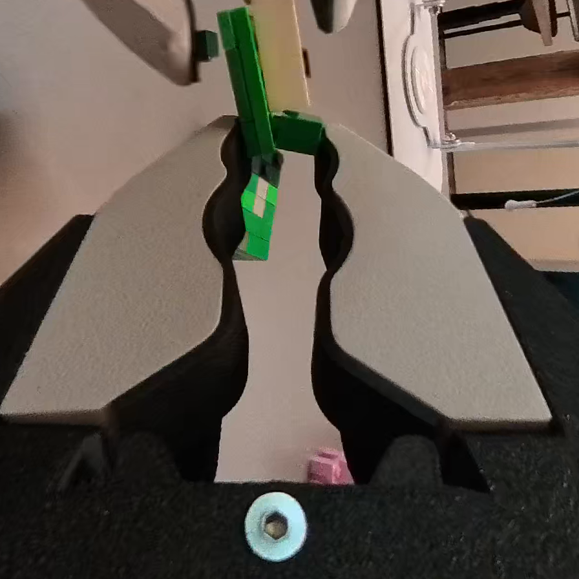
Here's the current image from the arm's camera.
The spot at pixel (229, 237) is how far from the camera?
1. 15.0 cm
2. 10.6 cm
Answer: 2. 10.6 cm
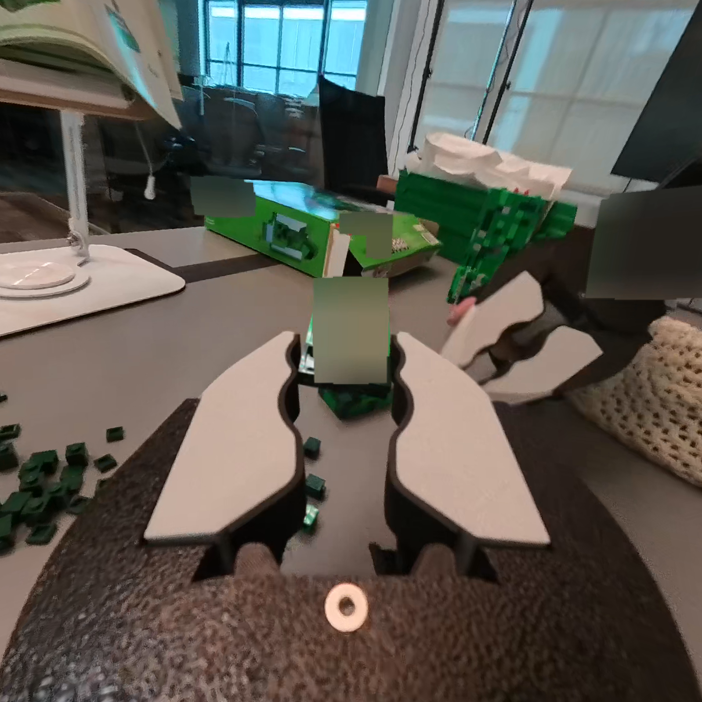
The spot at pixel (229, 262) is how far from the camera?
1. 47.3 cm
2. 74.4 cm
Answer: 1. 47.3 cm
